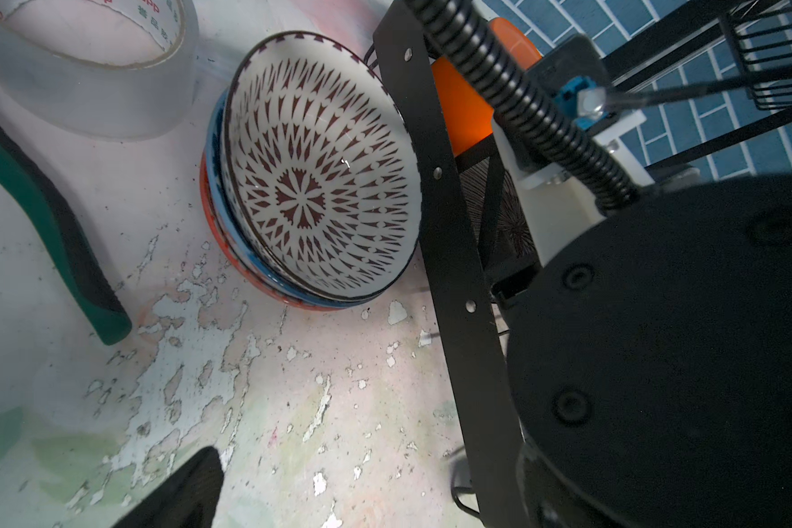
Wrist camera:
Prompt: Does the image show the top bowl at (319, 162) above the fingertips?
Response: Yes.

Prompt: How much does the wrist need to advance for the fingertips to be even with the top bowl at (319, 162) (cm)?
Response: Something like 13.7 cm.

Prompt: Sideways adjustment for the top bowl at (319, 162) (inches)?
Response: 1.0 in to the left, approximately.

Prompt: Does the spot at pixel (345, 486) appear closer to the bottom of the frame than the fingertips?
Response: Yes.

